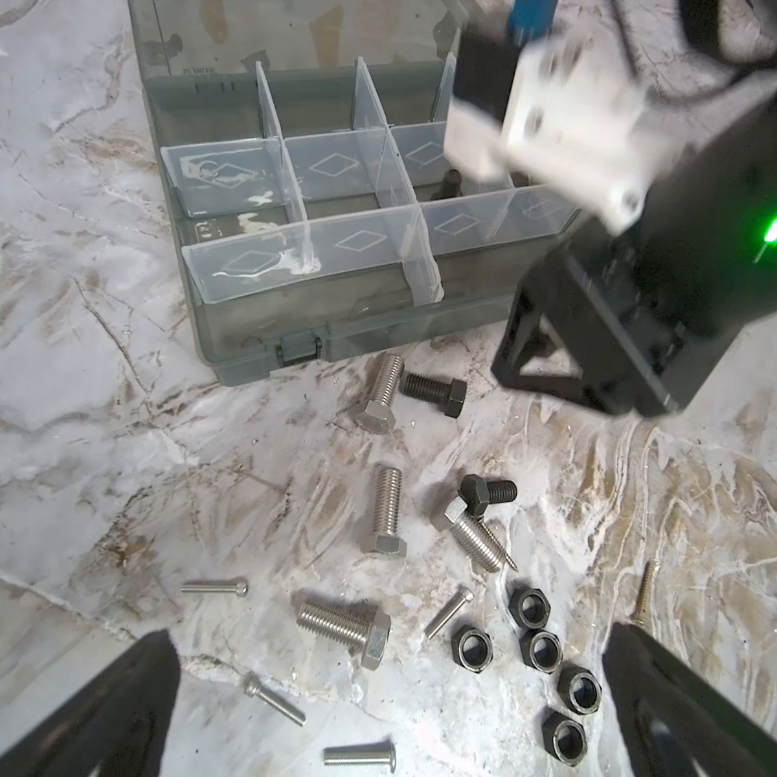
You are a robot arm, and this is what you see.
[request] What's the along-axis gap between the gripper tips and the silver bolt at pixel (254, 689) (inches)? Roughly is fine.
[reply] 3 in in the pointing direction.
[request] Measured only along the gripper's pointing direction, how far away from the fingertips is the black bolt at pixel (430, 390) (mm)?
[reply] Approx. 205 mm.
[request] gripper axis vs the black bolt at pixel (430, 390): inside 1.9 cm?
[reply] no
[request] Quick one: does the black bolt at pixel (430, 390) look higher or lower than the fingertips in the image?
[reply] In the image, the black bolt at pixel (430, 390) appears higher than the fingertips.
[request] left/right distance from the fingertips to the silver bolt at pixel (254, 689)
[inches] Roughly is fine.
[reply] Probably 3 in left.
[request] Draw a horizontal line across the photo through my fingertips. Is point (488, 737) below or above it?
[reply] Point (488, 737) appears below the fingertips in the photo.
